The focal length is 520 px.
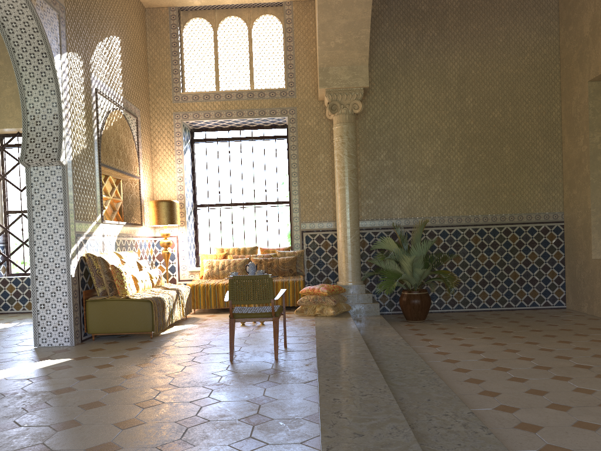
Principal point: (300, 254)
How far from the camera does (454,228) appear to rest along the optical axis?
1372cm

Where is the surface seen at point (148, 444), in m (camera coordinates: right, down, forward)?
(-1.28, 1.59, 4.36)

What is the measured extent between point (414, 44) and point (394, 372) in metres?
9.77

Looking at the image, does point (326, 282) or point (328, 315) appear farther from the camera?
point (326, 282)

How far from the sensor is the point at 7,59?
13.9 m

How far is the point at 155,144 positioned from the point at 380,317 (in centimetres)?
741

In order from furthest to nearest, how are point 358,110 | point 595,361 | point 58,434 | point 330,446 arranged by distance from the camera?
point 358,110
point 595,361
point 58,434
point 330,446

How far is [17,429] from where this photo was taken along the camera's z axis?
15.9ft

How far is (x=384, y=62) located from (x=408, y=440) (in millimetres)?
11549

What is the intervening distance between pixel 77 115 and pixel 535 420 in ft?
28.8

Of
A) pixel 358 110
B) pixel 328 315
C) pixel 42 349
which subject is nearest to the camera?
pixel 42 349

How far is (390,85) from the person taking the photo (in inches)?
538

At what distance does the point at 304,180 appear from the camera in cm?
1378

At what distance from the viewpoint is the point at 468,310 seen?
45.2 feet

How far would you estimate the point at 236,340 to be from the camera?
29.2ft

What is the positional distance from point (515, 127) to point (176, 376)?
11.2 m

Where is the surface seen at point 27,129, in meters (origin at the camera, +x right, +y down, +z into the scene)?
(-4.64, -2.13, 8.84)

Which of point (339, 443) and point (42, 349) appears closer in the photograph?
point (339, 443)

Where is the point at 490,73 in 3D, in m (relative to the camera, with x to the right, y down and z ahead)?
(4.99, -4.75, 13.61)

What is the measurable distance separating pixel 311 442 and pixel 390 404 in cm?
121

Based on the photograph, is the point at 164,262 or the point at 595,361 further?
the point at 164,262

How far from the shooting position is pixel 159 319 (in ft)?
31.2

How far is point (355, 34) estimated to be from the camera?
39.6 feet
